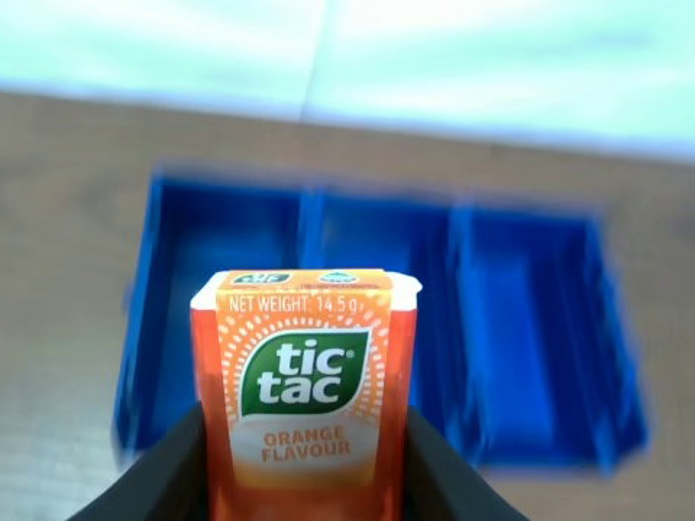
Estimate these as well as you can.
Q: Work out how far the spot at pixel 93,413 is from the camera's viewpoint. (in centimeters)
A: 28.0 centimeters
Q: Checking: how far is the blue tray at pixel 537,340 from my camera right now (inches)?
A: 14.3 inches
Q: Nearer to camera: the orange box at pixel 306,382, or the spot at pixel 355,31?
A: the orange box at pixel 306,382
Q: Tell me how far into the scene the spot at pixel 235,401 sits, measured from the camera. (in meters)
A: 0.075 meters
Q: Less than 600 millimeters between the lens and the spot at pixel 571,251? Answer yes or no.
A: yes
